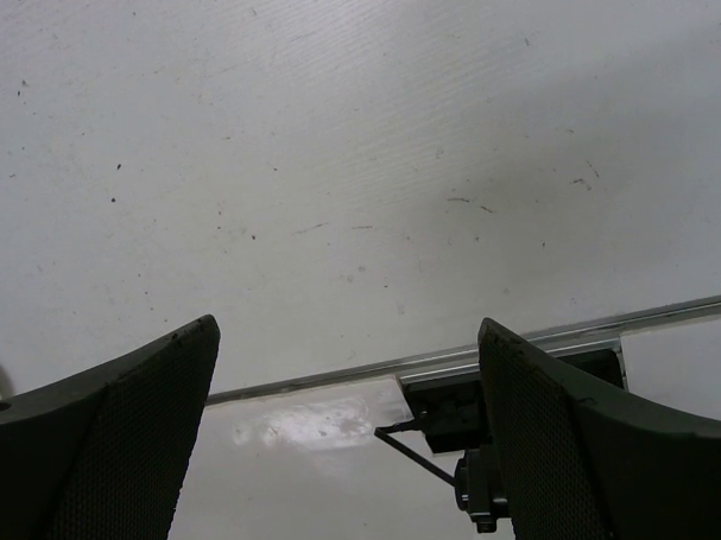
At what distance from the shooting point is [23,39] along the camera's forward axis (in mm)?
344

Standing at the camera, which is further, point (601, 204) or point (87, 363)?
point (87, 363)

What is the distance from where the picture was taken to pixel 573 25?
28.2 cm

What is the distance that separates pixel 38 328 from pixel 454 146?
1.605ft

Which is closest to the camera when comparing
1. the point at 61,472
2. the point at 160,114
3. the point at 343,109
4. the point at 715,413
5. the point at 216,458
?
the point at 61,472

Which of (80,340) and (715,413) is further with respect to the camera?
(80,340)

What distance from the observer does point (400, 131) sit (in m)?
0.333

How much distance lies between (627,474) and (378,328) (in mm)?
373

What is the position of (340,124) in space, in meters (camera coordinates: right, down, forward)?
(-0.014, -0.106, 0.338)

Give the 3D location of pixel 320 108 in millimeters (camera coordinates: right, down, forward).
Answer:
(-29, -116, 335)

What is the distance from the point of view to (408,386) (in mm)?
466

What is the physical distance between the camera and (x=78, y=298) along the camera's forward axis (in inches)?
18.93

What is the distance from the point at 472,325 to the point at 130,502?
1.155ft

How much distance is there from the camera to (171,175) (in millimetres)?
384

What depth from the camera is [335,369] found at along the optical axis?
47.4cm

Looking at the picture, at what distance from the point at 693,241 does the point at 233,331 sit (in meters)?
0.405

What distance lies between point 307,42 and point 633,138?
0.750 feet

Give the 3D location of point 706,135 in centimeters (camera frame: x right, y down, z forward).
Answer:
(22.7, -8.8, 30.0)

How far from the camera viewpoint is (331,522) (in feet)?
2.084

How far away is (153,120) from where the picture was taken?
0.361 m

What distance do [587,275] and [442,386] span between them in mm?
173

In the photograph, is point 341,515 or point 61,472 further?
point 341,515

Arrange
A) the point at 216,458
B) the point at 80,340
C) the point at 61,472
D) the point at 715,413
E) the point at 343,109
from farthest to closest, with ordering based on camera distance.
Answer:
the point at 216,458
the point at 80,340
the point at 715,413
the point at 343,109
the point at 61,472
